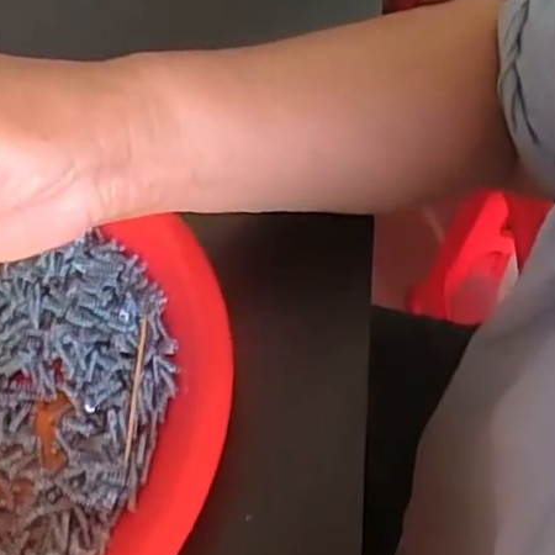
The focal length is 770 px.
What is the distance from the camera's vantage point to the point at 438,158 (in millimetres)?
322

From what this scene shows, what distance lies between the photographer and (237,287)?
1.384 feet

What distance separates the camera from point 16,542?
27.5cm

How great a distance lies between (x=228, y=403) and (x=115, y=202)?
0.282ft

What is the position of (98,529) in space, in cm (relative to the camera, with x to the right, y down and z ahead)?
(-6.2, 8.4, 27.4)

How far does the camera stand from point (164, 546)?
0.263 meters

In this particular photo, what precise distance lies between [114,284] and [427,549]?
0.188m

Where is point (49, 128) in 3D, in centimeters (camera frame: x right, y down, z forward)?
(-6.7, -4.4, 22.0)

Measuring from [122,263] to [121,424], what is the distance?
7.1 centimetres

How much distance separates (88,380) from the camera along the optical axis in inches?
11.87

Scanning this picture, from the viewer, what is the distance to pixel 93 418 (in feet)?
0.971

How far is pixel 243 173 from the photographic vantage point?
0.278 metres

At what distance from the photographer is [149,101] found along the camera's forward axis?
0.246 m

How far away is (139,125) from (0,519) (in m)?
0.147

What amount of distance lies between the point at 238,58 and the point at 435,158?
0.096 meters

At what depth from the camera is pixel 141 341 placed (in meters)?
0.308

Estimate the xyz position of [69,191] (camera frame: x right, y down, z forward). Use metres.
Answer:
(-0.066, -0.027, 0.237)
